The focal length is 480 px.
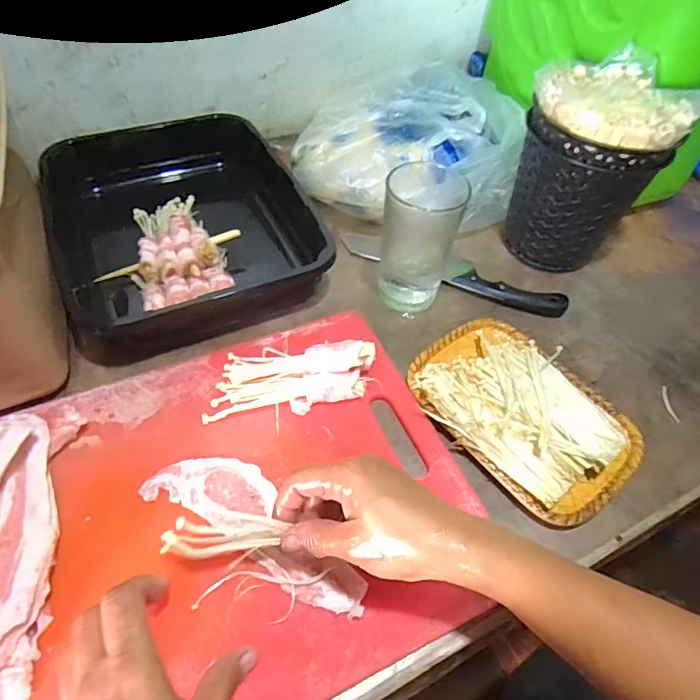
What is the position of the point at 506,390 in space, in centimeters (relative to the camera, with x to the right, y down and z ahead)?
(12.9, 3.4, 39.7)

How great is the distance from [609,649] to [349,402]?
23.6 cm

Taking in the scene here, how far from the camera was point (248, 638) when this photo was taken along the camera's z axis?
0.299m

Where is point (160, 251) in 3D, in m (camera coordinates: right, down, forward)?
(-0.185, -0.096, 0.472)

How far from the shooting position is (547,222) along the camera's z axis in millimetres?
484

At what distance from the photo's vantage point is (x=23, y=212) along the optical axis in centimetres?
38.2

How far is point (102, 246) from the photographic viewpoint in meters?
0.508

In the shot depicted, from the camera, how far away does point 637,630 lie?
24.5 cm

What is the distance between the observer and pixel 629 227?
586mm

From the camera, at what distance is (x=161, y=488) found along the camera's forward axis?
0.353 meters

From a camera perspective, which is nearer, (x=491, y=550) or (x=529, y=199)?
(x=491, y=550)

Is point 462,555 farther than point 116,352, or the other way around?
point 116,352

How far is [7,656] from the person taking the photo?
10.95 inches

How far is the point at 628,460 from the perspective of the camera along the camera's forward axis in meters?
0.386

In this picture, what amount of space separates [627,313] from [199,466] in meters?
0.440

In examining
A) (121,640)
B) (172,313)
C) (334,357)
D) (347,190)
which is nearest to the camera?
(121,640)

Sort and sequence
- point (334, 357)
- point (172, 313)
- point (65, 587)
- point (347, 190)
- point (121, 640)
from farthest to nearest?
1. point (347, 190)
2. point (172, 313)
3. point (334, 357)
4. point (65, 587)
5. point (121, 640)

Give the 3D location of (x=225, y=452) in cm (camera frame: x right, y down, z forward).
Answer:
(-9.6, 7.9, 37.2)

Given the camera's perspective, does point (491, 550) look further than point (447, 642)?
No

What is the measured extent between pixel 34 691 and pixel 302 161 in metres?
0.501

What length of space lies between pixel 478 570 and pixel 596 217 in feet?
1.197

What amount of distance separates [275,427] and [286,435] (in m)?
0.011

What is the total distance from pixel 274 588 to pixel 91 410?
8.01 inches
